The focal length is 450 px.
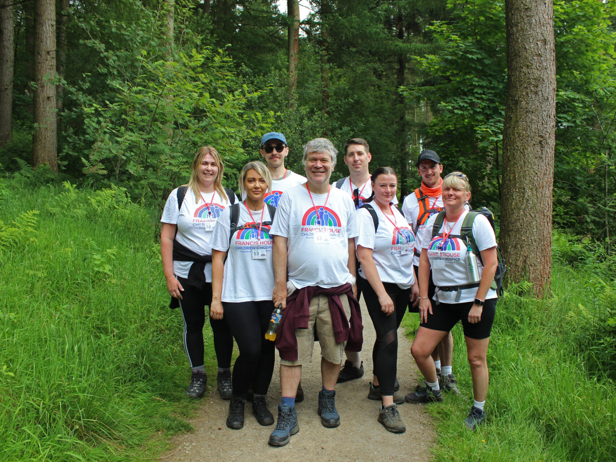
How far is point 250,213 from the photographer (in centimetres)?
352

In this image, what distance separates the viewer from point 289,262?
11.0 ft

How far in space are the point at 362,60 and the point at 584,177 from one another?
47.5ft

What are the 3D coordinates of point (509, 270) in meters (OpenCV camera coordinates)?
(2.39, 0.46, 5.25)

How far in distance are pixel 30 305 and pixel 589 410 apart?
4382mm

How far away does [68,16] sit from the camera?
41.6 feet

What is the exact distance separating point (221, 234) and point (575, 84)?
9533 millimetres

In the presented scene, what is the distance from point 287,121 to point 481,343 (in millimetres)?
11346

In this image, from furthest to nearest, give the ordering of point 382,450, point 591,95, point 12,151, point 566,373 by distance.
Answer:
1. point 12,151
2. point 591,95
3. point 566,373
4. point 382,450

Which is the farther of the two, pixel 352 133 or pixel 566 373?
pixel 352 133

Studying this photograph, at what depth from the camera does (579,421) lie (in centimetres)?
319

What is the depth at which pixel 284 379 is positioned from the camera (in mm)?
3343

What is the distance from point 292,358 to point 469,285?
4.64 feet

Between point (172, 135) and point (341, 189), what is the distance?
4.56m

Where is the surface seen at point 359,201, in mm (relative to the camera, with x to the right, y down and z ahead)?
(494, -278, 4259)

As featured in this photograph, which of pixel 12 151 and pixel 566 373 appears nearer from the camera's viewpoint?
pixel 566 373

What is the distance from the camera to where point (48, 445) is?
2.55 metres

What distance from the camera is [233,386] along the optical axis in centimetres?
354

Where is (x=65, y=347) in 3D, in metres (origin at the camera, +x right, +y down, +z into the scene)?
(-1.74, 0.84, 3.25)

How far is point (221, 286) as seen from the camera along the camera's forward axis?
3469 mm

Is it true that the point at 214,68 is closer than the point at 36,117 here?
No

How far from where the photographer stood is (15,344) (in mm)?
3075

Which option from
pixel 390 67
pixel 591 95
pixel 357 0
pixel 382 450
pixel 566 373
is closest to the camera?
pixel 382 450
